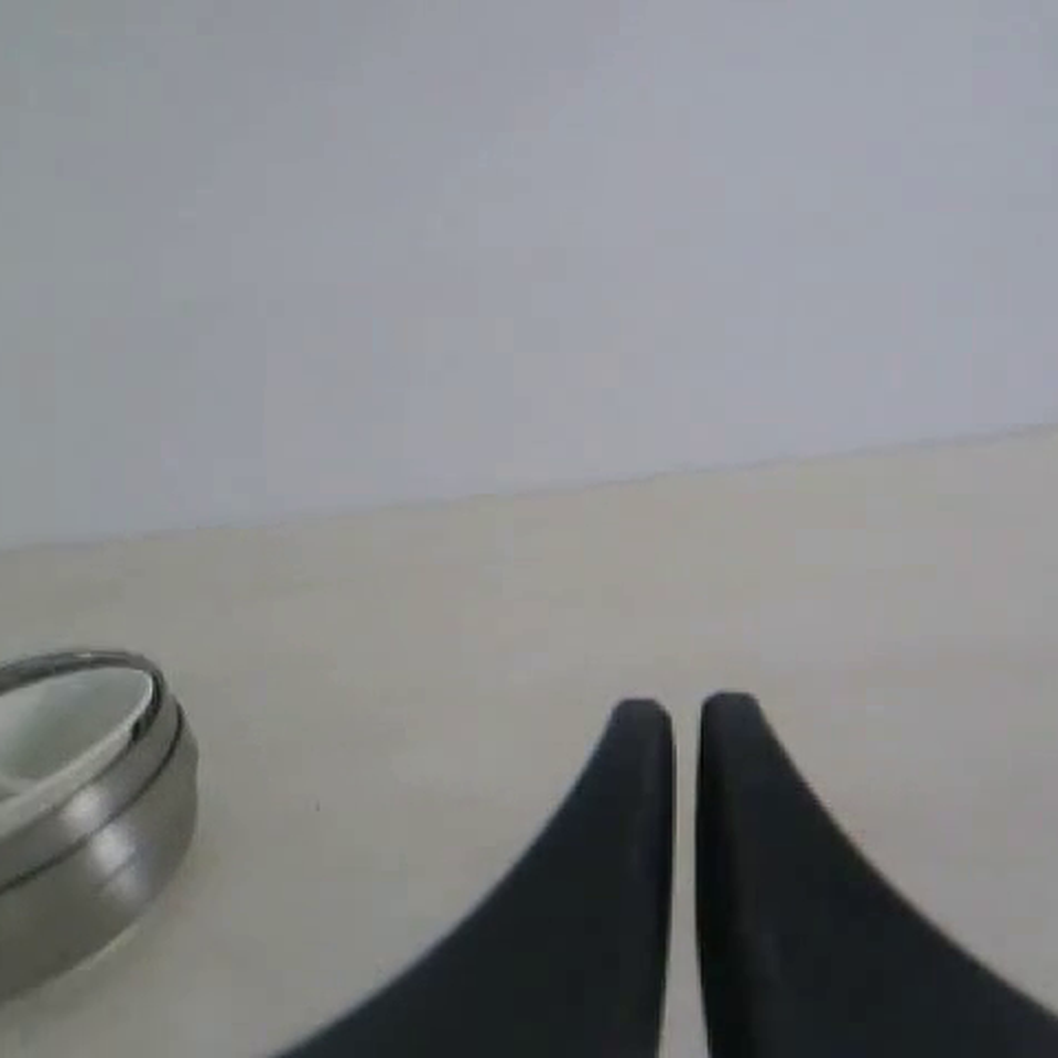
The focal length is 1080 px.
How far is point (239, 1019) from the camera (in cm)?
36.7
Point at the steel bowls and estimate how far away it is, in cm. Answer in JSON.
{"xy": [106, 847], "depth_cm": 37.9}
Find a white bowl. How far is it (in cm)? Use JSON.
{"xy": [51, 717], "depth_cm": 44.2}
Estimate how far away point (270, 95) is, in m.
0.633
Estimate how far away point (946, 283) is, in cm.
64.8
